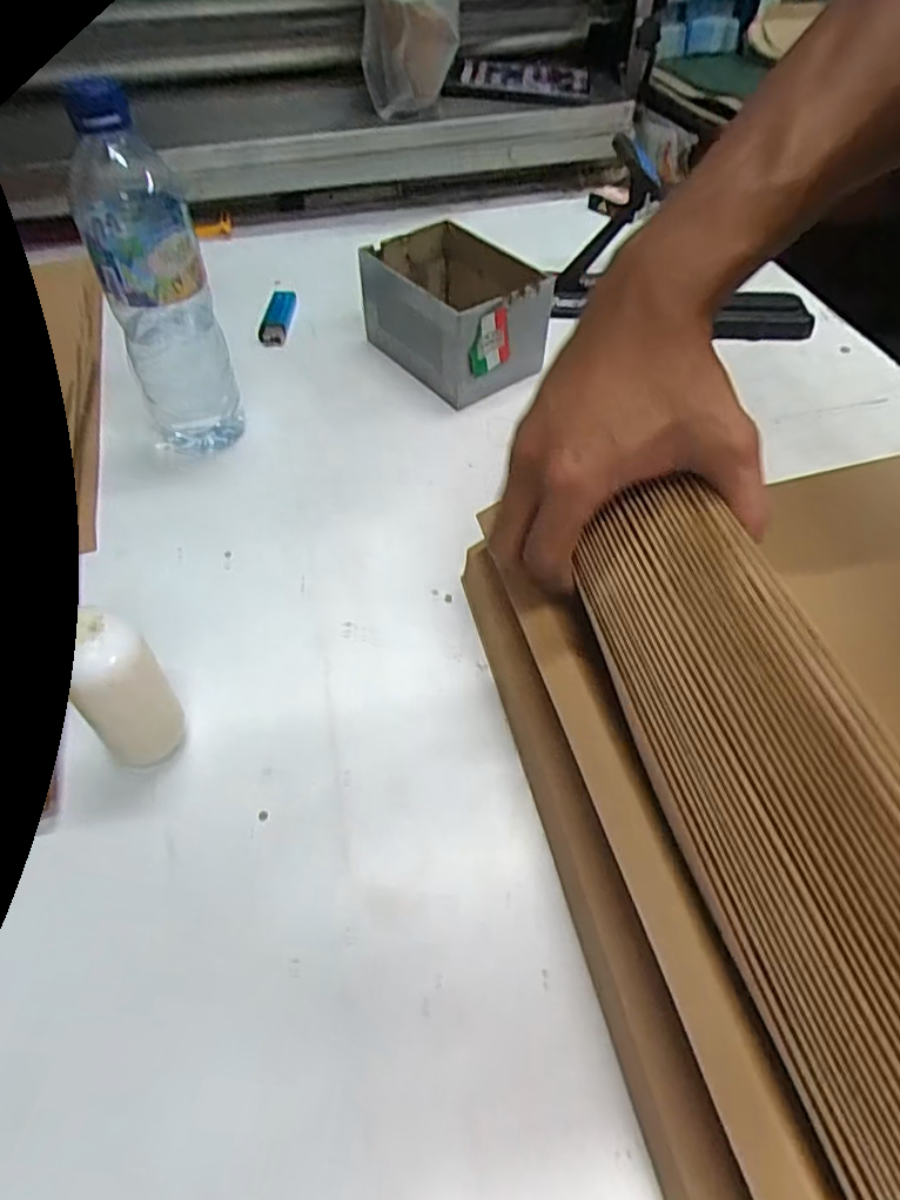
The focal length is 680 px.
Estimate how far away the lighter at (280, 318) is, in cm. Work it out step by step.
Edge pixels: (286, 289), (268, 348)
Physical span ≈ 5.8 cm
Apparent span = √((286 - 268)² + (348 - 289)²) = 62 px
Distance = focal length × physical span / apparent span = 680 × 5.8 / 62 = 63.6 cm
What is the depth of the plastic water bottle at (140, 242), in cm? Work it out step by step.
Edge pixels: (77, 79), (223, 449)
Physical span ≈ 26.5 cm
Apparent span = √((223 - 77)² + (449 - 79)²) = 398 px
Distance = focal length × physical span / apparent span = 680 × 26.5 / 398 = 45.3 cm
